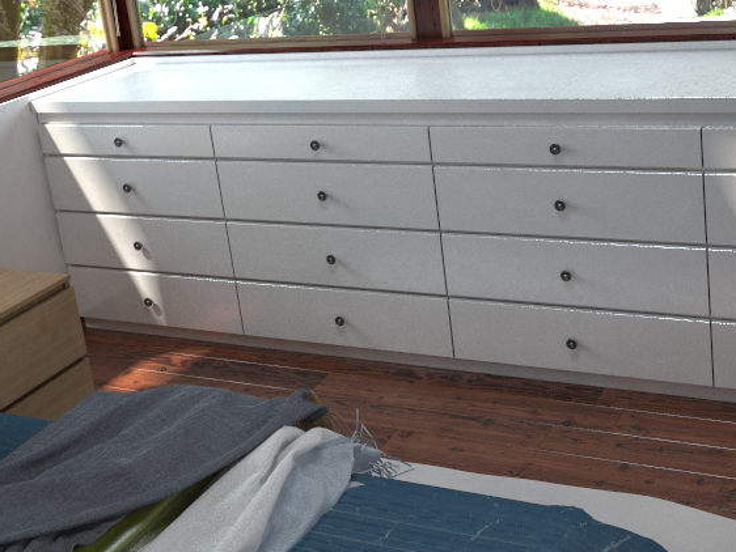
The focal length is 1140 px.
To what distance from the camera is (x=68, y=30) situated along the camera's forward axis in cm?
432

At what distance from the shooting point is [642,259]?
3.15m

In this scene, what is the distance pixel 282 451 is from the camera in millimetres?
2509

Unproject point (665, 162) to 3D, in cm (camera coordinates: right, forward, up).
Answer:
(79, 301, 30)

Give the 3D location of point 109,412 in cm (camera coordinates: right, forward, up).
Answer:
(-59, 264, -31)

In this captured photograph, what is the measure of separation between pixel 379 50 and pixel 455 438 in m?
1.45

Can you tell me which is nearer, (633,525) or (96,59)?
(633,525)

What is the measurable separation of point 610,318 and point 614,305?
4cm

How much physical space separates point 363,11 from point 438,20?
0.97ft

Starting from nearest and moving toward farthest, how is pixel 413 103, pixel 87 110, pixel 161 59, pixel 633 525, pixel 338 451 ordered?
pixel 338 451
pixel 633 525
pixel 413 103
pixel 87 110
pixel 161 59

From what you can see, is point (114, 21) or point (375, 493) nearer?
point (375, 493)

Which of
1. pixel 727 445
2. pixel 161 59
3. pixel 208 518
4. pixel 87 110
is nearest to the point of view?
pixel 208 518

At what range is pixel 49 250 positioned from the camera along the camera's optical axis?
414 centimetres

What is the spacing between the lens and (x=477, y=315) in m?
3.46

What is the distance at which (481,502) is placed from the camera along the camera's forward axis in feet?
7.84

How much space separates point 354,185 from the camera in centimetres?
349

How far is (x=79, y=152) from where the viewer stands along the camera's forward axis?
156 inches

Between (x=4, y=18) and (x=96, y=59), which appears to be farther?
(x=96, y=59)

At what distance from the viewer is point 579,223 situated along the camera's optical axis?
3.19 m

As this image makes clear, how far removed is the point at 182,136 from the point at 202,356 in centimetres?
76

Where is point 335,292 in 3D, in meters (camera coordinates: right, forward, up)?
(-0.10, 3.68, -0.05)

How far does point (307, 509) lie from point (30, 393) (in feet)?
4.02

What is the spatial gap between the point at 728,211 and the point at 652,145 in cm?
26
